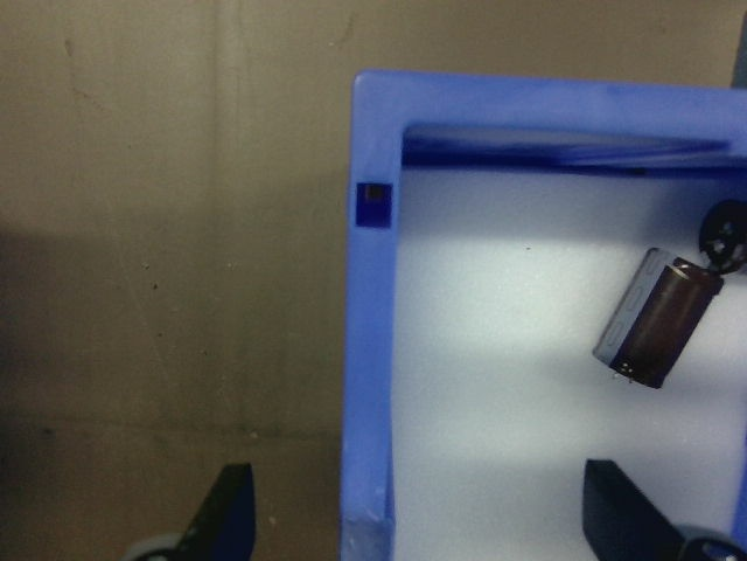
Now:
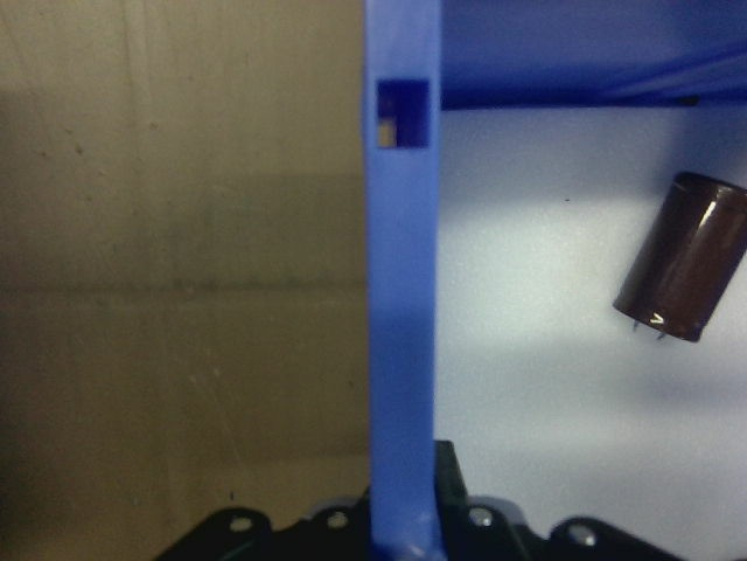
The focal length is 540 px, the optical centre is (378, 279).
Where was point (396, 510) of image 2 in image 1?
moved
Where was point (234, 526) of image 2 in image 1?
on the gripper
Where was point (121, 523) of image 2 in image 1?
out of view
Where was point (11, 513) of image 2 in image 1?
out of view
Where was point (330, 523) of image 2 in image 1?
on the gripper
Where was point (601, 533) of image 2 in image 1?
on the gripper
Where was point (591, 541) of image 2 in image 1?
on the gripper
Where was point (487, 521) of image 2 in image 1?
on the gripper
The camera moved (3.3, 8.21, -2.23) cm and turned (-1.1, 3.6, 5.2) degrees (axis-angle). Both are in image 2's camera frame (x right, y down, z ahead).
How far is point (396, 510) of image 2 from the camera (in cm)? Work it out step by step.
Same point in image 1: it moved, so can't triangulate
Depth by eye ≈ 10.5 cm
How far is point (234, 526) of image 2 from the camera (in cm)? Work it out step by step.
Same point in image 1: it moves with the camera, so can't triangulate
Depth by eye ≈ 11.0 cm
